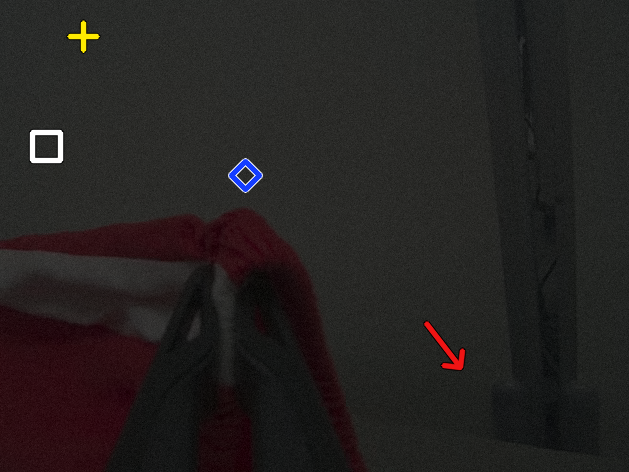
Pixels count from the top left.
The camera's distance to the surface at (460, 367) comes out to six hundred sixty-six millimetres.
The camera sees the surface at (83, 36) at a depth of six hundred ninety-three millimetres.
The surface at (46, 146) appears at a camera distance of seven hundred ninety-two millimetres.
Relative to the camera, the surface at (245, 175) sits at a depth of six hundred eighty millimetres.
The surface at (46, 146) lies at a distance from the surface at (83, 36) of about two hundred twenty-three millimetres.
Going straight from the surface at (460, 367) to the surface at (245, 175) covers three hundred ninety millimetres.
